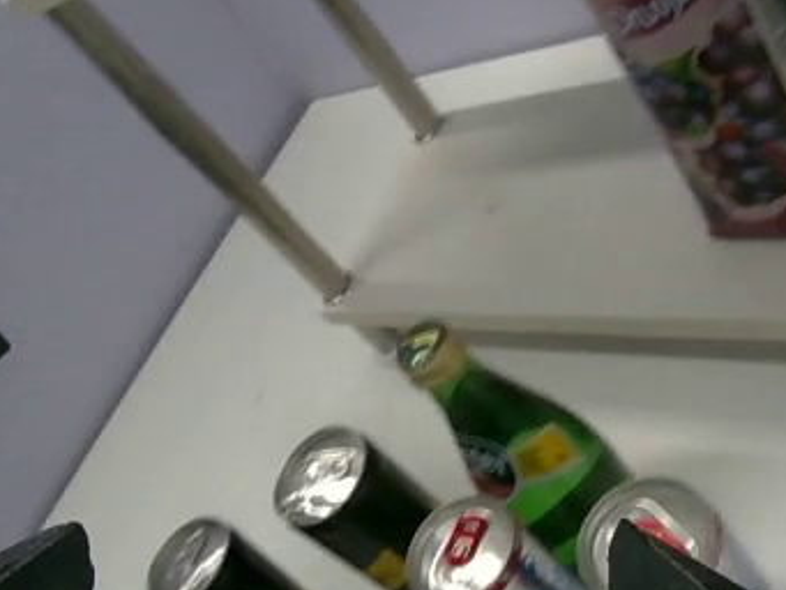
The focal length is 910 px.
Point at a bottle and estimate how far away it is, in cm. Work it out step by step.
Position in the image: (531, 452)
Edges: (471, 472), (539, 394)
Size in the image = sqrt((539 - 471)^2 + (472 - 394)^2) = 103 px
Physical size ≈ 4.7 cm
Distance from the camera = focal length * physical size / size in the image = 910 * 4.7 / 103 = 41.5 cm
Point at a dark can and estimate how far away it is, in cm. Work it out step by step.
Position in the image: (342, 492)
Edges: (337, 556), (397, 466)
Size in the image = sqrt((397 - 337)^2 + (556 - 466)^2) = 108 px
Physical size ≈ 5.2 cm
Distance from the camera = focal length * physical size / size in the image = 910 * 5.2 / 108 = 43.8 cm
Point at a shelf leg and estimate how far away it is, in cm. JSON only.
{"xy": [86, 26], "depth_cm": 50.6}
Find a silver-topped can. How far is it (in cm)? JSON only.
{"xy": [480, 572], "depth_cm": 36.1}
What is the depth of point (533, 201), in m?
0.569
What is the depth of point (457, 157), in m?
0.646
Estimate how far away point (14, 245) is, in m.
0.856
